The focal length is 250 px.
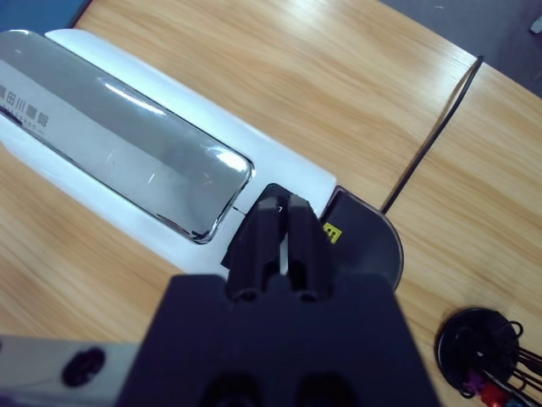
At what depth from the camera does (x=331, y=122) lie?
0.350 meters

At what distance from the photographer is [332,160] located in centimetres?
34.6

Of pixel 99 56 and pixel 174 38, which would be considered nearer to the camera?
pixel 99 56

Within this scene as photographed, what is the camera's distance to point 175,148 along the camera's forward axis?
12.5 cm

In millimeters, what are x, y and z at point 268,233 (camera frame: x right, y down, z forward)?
(-3, 6, 87)

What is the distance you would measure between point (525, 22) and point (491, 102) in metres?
1.434

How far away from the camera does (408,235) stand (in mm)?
335

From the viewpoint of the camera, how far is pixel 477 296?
32.7 centimetres

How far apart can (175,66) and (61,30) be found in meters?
0.242

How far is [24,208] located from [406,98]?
563 mm

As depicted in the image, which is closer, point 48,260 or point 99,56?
point 99,56

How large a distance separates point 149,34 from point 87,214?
0.278 metres

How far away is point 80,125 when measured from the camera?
0.425 feet

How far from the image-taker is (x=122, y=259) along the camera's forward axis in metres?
0.342

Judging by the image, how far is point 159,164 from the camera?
4.91 inches

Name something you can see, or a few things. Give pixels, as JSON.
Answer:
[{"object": "grey water tank lid", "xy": [127, 131]}]

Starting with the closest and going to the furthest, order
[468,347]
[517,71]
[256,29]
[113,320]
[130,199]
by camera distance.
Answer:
[130,199] < [468,347] < [113,320] < [256,29] < [517,71]

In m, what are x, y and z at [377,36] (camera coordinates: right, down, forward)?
(0.142, -0.256, 0.357)
